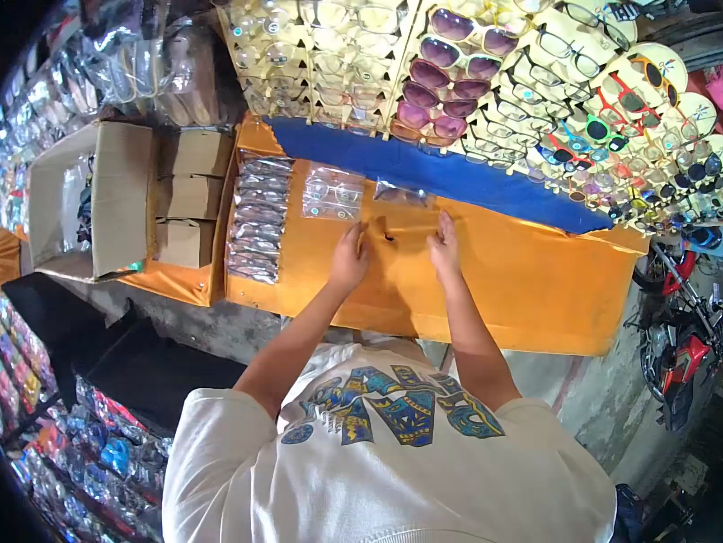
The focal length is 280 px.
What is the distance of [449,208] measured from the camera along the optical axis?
692 millimetres

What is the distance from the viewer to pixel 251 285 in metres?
0.71

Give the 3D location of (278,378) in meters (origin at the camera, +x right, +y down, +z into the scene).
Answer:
(-0.126, 0.156, 0.379)

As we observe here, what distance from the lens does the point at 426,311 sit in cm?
71.1

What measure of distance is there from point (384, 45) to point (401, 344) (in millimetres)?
705

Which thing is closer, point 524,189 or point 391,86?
point 391,86

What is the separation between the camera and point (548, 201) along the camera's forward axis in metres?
0.63

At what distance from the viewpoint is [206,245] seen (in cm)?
63.7

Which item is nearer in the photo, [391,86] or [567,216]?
[391,86]

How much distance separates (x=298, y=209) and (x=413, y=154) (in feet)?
1.03

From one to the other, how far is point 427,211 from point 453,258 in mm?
170

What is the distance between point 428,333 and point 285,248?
1.455 feet

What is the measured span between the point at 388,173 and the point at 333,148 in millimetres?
149

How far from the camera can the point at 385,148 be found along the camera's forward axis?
1.999ft

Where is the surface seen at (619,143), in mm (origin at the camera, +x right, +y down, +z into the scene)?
(488, -260, 316)

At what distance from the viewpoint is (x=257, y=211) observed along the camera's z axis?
2.196 ft

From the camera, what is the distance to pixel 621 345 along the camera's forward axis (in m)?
1.49

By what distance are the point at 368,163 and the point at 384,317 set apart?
40.9 cm

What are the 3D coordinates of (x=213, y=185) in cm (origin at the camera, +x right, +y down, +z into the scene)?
(-37.7, -21.5, 60.6)

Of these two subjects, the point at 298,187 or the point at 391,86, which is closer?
the point at 391,86

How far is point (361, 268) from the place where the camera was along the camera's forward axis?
1.786 ft
